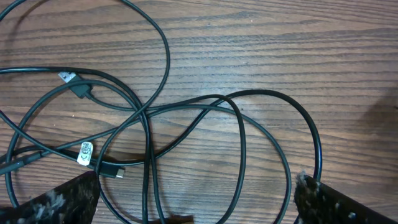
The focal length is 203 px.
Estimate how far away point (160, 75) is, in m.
0.20
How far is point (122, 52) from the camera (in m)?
0.20
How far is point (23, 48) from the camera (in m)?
0.19
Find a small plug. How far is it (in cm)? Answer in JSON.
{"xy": [108, 169], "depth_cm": 19.3}
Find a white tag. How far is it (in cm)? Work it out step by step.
Pixel: (85, 152)
Opposite edges: (82, 165), (88, 142)
Size in pixels = √((88 − 82)² + (165 − 142)²) = 24 px
True size ≈ 2.1 cm
Depth = focal length × true size ÷ size in pixels = 203 × 2.1 ÷ 24 = 17.8 cm
